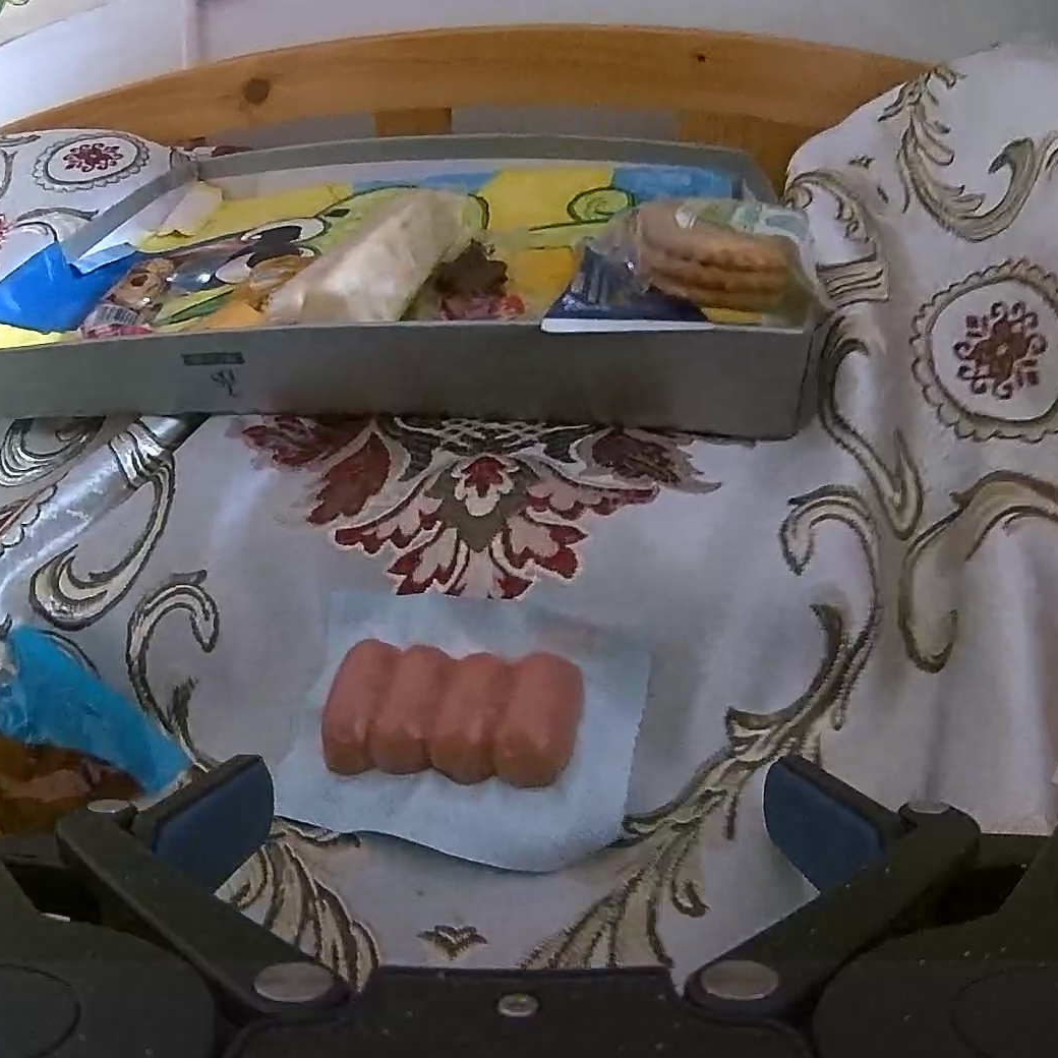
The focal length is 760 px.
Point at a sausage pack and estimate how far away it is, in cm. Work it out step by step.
Location: (472, 729)
Endpoints: (436, 850), (492, 600)
Apparent size = sqrt((492 - 436)**2 + (850 - 600)**2) = 256 px
True size ~ 6.2 cm
Distance = focal length * true size / apparent size = 760 * 6.2 / 256 = 18.4 cm
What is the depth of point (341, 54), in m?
0.389
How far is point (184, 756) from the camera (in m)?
0.193
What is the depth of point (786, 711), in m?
0.171
